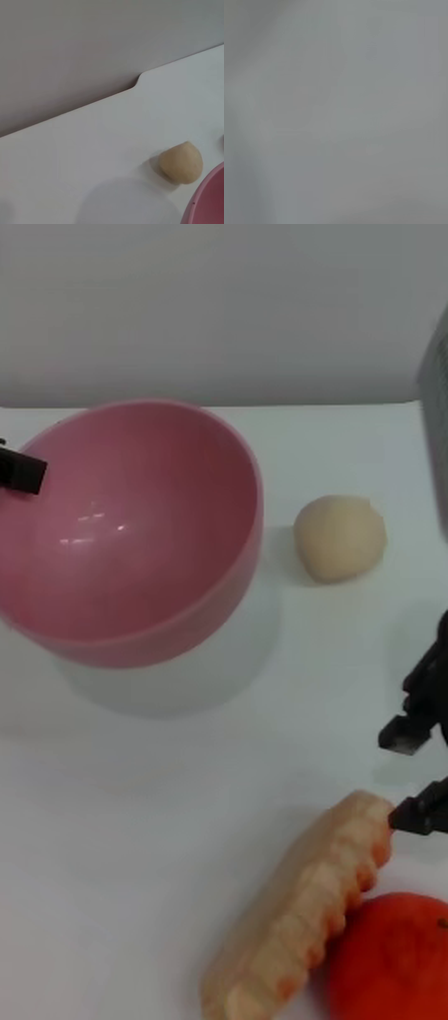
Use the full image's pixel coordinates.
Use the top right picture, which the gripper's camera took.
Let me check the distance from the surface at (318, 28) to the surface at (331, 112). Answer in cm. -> roughly 5.1 cm
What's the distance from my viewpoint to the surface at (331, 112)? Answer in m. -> roughly 0.339 m
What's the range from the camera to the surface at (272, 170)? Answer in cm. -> roughly 32.9 cm
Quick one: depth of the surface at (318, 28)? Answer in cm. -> roughly 36.2 cm
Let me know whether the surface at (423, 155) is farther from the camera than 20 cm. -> yes
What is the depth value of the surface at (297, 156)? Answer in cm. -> roughly 33.1 cm
